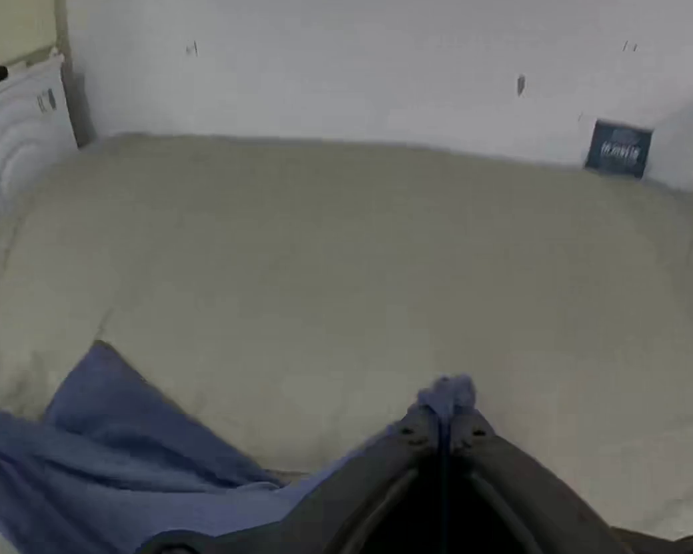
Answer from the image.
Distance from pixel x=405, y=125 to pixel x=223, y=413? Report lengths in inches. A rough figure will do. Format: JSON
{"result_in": 33}
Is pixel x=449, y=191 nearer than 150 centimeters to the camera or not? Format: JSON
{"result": true}
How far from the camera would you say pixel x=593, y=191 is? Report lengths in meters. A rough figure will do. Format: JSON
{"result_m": 0.79}
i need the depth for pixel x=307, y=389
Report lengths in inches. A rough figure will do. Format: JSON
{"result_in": 17}
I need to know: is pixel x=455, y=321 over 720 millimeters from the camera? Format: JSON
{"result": false}
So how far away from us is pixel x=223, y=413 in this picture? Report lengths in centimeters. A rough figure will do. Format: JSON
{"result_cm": 41}
